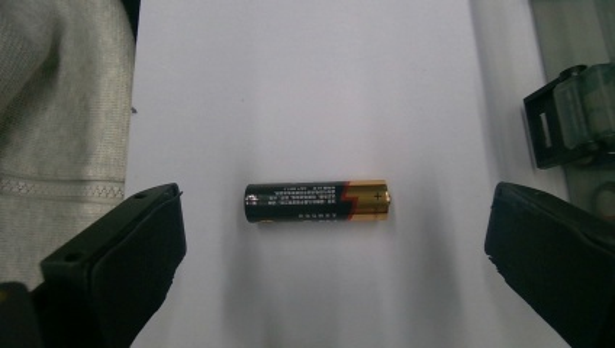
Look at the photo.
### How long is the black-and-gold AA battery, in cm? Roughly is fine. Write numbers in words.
Five centimetres.

